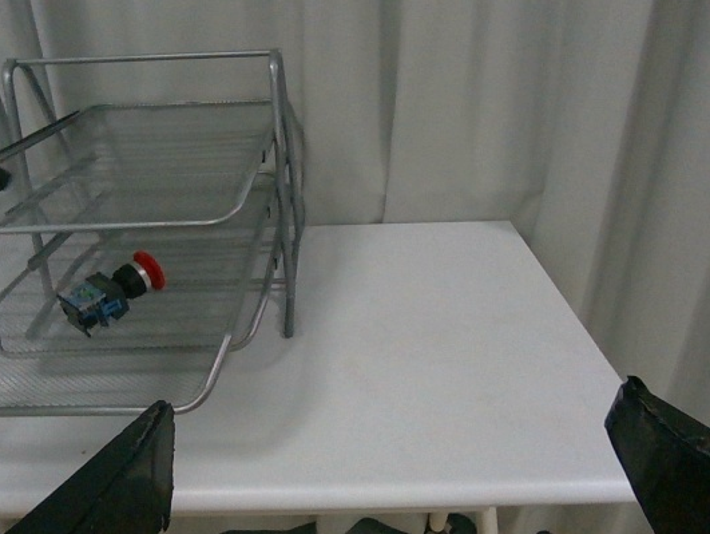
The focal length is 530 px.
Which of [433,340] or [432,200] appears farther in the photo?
[432,200]

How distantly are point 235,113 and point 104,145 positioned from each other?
0.175 metres

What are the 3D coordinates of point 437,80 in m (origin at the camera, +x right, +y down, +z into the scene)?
(0.103, -0.233, 0.679)

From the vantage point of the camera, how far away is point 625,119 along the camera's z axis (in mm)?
660

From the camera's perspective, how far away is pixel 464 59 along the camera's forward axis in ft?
2.181

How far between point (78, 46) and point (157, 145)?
0.490 feet

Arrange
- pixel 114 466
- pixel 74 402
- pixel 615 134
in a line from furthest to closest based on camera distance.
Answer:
1. pixel 615 134
2. pixel 74 402
3. pixel 114 466

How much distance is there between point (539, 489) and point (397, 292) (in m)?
0.291

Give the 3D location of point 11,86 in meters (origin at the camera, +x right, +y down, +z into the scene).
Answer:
(-0.391, -0.206, 0.587)

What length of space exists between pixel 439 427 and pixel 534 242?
0.423 meters

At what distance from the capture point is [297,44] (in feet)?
2.166

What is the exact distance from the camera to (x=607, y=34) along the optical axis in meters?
0.613

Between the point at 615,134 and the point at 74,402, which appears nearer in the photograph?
the point at 74,402

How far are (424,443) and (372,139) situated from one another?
0.428 meters

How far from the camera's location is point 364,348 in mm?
546

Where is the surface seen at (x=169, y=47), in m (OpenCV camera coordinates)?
(-0.229, -0.270, 0.650)

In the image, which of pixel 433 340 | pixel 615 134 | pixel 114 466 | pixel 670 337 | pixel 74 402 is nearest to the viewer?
pixel 114 466

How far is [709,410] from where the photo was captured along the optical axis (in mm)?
855

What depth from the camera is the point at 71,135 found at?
64.3 cm

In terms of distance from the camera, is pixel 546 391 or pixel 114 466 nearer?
pixel 114 466

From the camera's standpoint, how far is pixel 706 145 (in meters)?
0.669

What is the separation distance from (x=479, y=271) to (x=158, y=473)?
2.060 feet

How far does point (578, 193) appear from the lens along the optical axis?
710 mm
